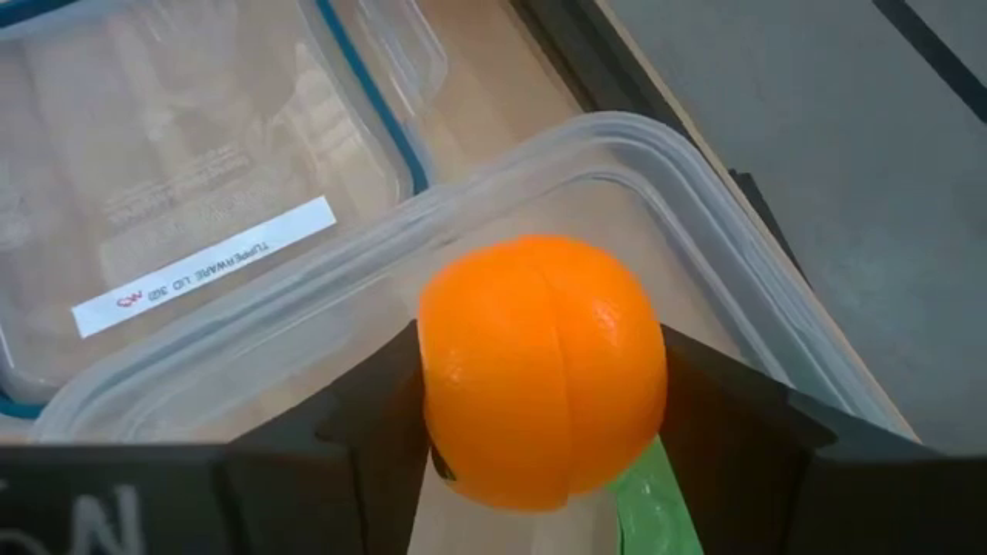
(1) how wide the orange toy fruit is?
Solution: About 4.3 cm.
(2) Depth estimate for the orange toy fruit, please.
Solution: About 8.3 cm.
